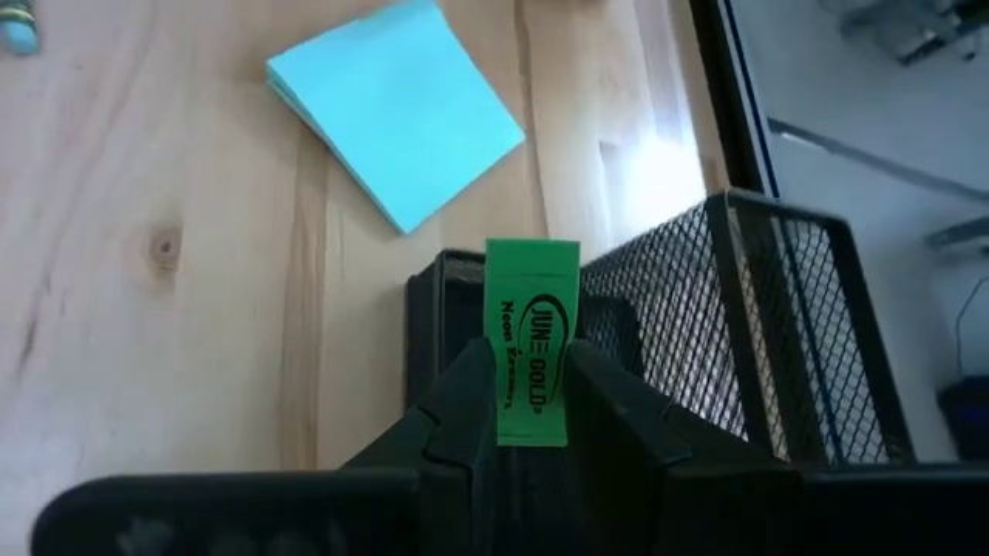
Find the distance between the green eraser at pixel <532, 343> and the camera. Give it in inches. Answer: 4.1 in
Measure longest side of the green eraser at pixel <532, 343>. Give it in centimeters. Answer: 4.5 cm
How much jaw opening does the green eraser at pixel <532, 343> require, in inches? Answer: 0.6 in
